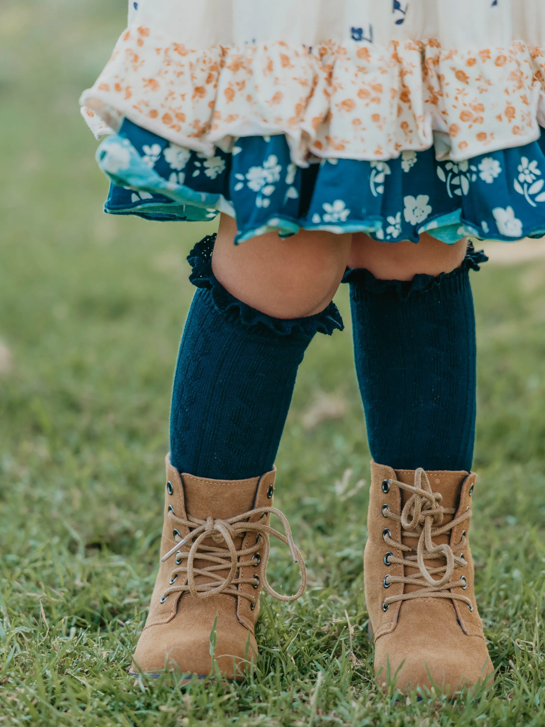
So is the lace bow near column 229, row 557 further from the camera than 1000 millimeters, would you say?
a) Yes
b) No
b) No
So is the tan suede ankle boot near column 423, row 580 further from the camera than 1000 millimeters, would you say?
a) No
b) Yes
a) No
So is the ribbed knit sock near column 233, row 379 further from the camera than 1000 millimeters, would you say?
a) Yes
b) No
b) No
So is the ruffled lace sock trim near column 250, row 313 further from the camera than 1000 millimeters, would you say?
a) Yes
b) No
b) No
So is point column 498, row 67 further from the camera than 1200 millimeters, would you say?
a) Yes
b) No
b) No
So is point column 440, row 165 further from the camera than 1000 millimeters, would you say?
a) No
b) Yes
a) No
